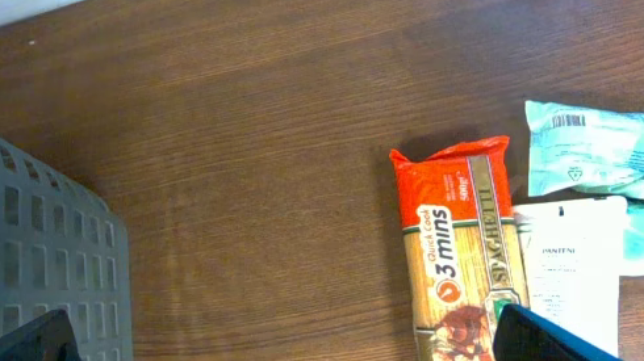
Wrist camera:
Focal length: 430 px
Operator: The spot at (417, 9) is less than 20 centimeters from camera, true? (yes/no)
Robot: No.
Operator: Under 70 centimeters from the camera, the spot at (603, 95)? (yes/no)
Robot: Yes.
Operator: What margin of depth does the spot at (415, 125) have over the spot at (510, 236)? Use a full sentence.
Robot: Relative to the spot at (510, 236), the spot at (415, 125) is further back by 6.4 centimeters.
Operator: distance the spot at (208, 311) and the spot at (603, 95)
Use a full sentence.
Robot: The distance of the spot at (208, 311) from the spot at (603, 95) is about 39.2 centimeters.
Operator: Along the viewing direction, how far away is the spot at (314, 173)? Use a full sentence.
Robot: The scene depth at the spot at (314, 173) is 39.5 centimeters.
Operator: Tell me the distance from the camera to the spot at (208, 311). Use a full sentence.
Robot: The spot at (208, 311) is at a depth of 37.5 centimeters.
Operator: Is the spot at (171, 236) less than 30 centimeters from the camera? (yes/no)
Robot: No.
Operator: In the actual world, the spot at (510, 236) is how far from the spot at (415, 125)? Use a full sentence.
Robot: As the crow flies, the spot at (510, 236) to the spot at (415, 125) is 12.6 centimeters.
